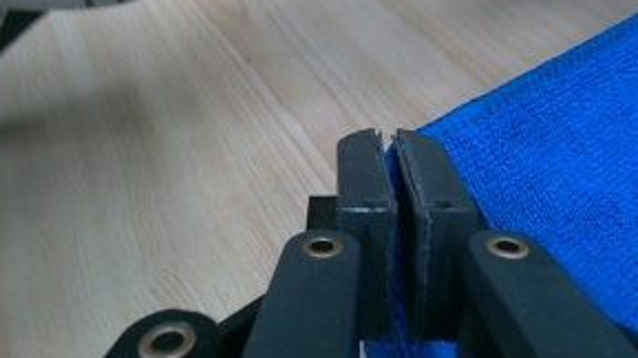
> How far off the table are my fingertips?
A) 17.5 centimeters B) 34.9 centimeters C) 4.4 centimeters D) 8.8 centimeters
C) 4.4 centimeters
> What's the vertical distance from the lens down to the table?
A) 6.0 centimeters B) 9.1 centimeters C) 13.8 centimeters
C) 13.8 centimeters
